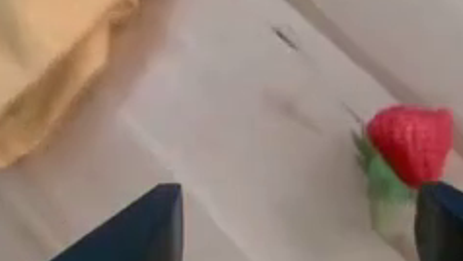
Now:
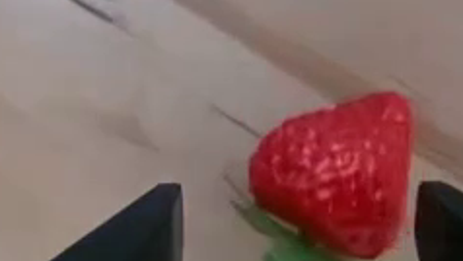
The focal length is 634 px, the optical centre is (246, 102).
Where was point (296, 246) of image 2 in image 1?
[374, 190]
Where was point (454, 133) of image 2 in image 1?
out of view
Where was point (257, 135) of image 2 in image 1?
[365, 123]
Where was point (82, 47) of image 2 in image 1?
[275, 59]
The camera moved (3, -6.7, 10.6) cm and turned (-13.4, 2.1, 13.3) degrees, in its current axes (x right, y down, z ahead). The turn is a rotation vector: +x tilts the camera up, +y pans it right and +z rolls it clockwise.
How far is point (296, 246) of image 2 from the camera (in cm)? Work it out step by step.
Match in image 1: (374, 190)
Lens distortion: small
With the camera's turn undone = (374, 190) rotated by (13.4, -2.1, -13.3) degrees = (350, 13)
Shift in y = 13 − 246 = -233 px
Pixels from centre = 13 − 102 = -89 px
Depth = (focal length × move down − pixels from centre × move ahead) ÷ shift = (634 × (-6.7) − (-89) × 10.6) ÷ (-233) = (-4247.8 − (-943.4)) ÷ (-233) = -3304.4 ÷ (-233) = 14.2 cm
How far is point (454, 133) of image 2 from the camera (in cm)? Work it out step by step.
Match in image 1: out of view, so can't triangulate
Depth by eye ≈ 13.1 cm
